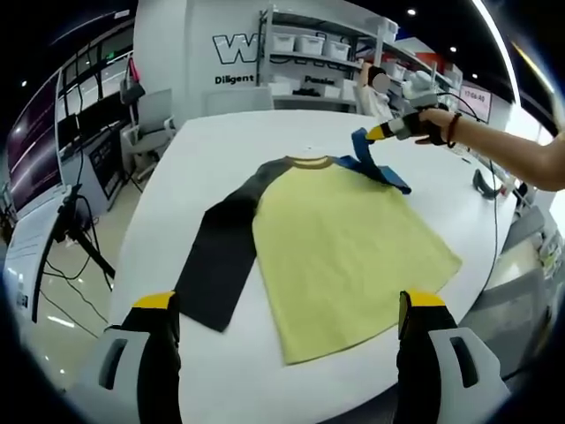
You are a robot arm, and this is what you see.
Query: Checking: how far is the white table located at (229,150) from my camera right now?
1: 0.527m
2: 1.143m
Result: 1: 0.527m
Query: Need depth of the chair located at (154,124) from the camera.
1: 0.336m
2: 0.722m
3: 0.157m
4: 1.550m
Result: 4: 1.550m
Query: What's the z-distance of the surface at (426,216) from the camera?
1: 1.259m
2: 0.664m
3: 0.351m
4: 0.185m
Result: 3: 0.351m
